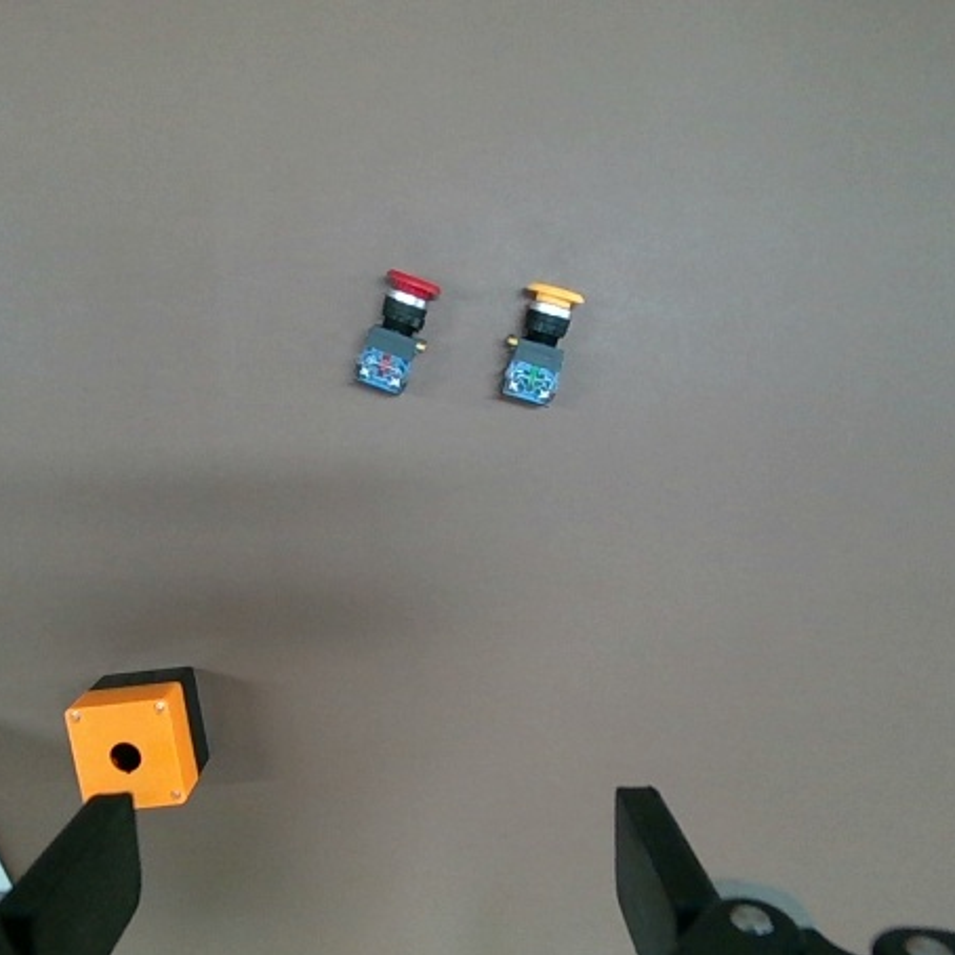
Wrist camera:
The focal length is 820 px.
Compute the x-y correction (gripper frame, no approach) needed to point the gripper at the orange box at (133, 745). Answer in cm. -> left: 18.7 centimetres; down: 14.5 centimetres
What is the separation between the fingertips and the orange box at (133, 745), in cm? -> ~44.2 centimetres
